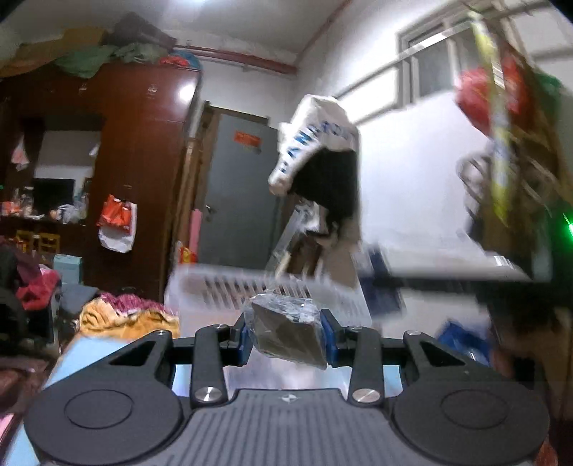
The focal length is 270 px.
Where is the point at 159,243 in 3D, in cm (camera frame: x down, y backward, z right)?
(-9.9, -214.6, -110.8)

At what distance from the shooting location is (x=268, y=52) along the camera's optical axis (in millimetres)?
2515

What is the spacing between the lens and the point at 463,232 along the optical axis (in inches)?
29.82

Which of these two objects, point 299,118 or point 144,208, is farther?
point 144,208

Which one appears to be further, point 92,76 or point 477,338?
point 92,76

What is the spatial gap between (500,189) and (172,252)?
251.5 cm

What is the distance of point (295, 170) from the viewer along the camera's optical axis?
1.201 m

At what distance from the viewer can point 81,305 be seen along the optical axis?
3.111 ft

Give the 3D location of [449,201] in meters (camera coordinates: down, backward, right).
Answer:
(-0.191, -0.825, 0.584)

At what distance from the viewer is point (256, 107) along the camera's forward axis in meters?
2.736

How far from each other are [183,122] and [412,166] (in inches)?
77.48

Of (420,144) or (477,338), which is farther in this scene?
(420,144)

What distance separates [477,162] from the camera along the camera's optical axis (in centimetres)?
50.8

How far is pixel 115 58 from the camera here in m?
1.660

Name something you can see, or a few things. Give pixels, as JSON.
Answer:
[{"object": "white slotted basket", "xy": [211, 290]}]

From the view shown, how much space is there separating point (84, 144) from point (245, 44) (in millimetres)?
2169

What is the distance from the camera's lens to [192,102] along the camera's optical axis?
2.192 meters

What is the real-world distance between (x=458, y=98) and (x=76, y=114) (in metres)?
2.876
